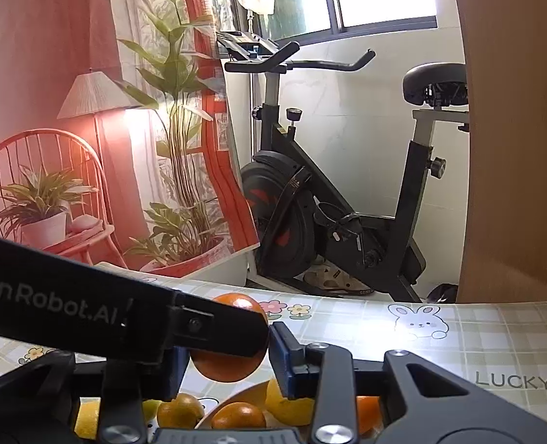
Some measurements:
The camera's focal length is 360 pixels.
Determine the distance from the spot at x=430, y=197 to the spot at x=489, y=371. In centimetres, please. 94.9 cm.
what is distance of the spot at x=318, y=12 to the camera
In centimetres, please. 139.8 cm.
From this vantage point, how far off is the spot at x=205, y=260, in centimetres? 121.1 cm.
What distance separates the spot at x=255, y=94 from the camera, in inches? 62.9 in.
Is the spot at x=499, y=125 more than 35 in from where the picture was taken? No.
